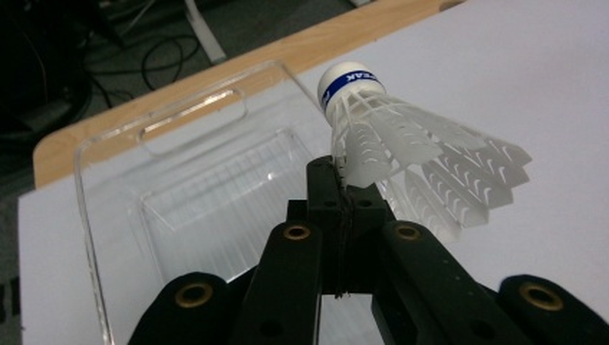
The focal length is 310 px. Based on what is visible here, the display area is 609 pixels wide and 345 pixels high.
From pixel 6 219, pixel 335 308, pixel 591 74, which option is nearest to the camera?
pixel 335 308

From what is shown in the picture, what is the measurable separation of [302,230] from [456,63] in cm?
32.5

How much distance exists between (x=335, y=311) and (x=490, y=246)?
0.399 feet

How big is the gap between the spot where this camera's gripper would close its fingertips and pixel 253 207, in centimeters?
15.3

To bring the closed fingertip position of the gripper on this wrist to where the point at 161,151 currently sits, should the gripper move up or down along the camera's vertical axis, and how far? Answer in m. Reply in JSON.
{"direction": "up", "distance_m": 0.028}

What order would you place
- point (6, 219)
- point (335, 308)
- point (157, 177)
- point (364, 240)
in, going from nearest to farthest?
point (364, 240) < point (335, 308) < point (157, 177) < point (6, 219)

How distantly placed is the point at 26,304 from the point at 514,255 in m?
0.355

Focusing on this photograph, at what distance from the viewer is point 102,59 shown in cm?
144.1

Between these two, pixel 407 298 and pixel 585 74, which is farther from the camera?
pixel 585 74

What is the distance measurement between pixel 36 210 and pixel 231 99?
0.200m

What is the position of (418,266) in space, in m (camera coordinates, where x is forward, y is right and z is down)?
(0.063, 0.023, 0.019)

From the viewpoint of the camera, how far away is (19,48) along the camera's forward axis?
977 mm

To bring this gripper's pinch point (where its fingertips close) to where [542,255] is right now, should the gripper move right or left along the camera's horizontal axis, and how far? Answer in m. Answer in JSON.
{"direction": "right", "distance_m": 0.158}

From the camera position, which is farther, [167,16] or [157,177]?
[167,16]

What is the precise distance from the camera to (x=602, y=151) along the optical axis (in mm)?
258

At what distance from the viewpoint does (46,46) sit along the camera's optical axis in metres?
1.024

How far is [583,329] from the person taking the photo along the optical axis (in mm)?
50

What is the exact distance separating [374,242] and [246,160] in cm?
21.3

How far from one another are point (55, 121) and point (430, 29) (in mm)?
1408

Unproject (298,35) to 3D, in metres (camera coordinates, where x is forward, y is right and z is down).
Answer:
(0.414, -0.009, -0.183)

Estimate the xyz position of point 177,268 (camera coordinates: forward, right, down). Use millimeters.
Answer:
(233, -96, 72)

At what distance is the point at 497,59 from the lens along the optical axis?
326 mm

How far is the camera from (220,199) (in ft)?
0.861

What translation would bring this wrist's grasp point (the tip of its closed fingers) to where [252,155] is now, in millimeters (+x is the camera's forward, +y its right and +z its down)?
(170, -57, -23)

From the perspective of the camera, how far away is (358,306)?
0.687 feet

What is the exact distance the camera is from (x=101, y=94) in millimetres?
1318
